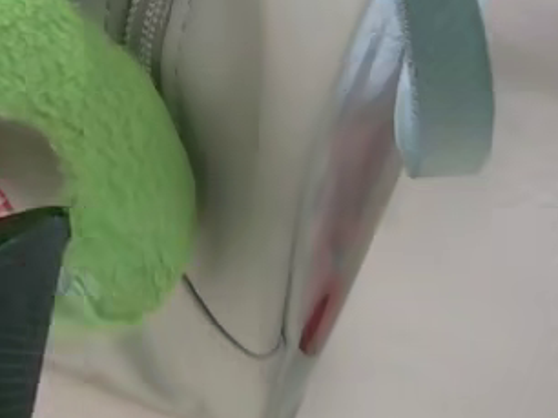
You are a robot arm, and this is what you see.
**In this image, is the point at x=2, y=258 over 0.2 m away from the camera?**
No.

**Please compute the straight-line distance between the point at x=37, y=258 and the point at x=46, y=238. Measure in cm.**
~0.4 cm.

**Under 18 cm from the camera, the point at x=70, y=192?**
Yes.

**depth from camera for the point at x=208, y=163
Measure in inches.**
~4.9 in.

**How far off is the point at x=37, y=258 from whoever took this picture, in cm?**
~8.7 cm.

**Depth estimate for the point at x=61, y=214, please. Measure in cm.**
~9.7 cm.

